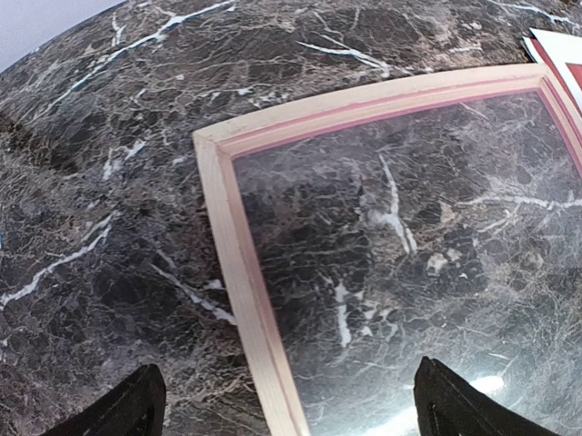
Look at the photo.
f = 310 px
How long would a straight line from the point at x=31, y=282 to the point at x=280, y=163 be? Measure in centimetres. 23.1 cm
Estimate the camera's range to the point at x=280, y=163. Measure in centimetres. 20.9 cm
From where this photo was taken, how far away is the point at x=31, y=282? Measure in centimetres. 20.1 cm
